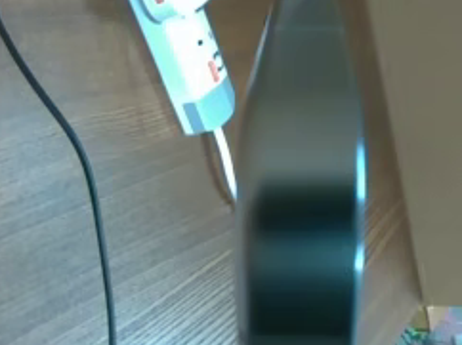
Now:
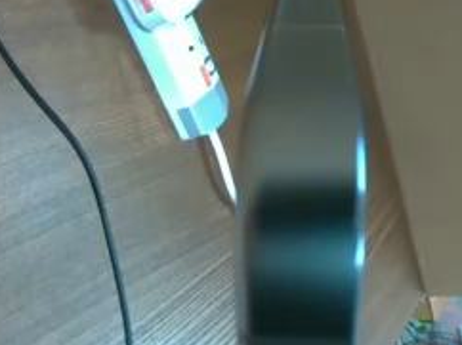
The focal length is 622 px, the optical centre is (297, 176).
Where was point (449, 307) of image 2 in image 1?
[446, 317]
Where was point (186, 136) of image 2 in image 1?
[190, 131]
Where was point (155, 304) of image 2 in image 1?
[150, 300]
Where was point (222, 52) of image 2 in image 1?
[231, 47]
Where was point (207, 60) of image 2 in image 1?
[215, 55]
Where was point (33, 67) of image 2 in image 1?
[38, 53]
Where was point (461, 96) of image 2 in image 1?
out of view
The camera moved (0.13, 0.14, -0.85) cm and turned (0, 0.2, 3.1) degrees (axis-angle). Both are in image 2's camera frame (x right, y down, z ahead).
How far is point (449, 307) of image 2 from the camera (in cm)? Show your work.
Same point in image 1: (446, 317)
Lens distortion: small
Without the rotation = (446, 317) rotated by (0, -0.2, -3.1) degrees = (451, 309)
Disparity in x = 451 - 449 = 2 px, too small to triangulate
Estimated depth ≈ 256.2 cm
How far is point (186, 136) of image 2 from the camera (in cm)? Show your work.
Same point in image 1: (190, 131)
Lens distortion: small
Without the rotation = (190, 131) rotated by (0, -0.2, -3.1) degrees = (185, 137)
Disparity in x = 185 - 186 = -1 px, too small to triangulate
Estimated depth ≈ 53.9 cm
